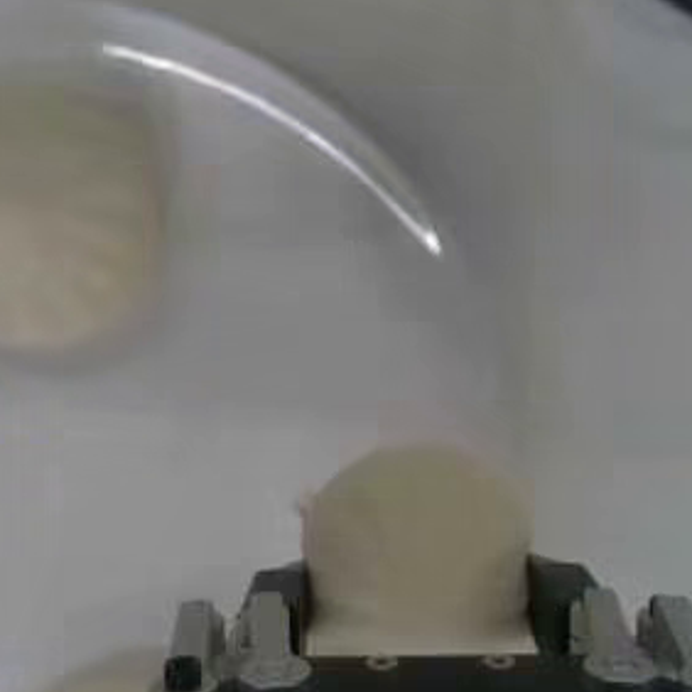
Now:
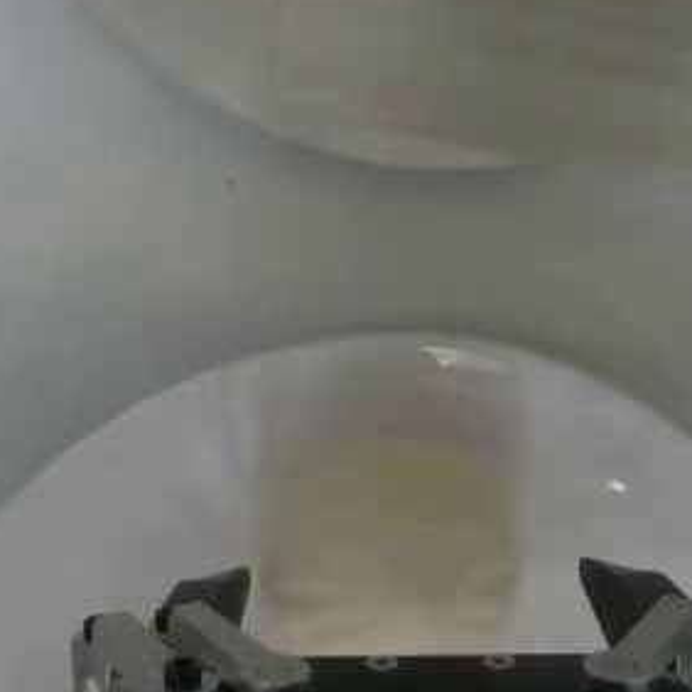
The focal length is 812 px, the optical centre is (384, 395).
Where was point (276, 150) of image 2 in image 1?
out of view
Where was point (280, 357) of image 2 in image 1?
out of view
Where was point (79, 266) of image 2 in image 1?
out of view
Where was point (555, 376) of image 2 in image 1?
[201, 49]
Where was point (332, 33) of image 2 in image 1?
out of view
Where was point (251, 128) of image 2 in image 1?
out of view
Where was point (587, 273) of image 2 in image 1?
out of view
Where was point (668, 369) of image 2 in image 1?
[346, 72]
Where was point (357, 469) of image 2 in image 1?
out of view
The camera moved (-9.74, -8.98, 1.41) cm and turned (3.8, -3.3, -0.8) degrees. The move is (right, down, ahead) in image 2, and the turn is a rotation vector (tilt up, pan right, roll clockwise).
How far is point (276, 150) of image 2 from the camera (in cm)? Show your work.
Match in image 1: out of view, so can't triangulate
Estimated depth: about 26.2 cm
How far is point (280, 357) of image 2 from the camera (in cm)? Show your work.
Match in image 1: out of view, so can't triangulate
Estimated depth: about 23.6 cm
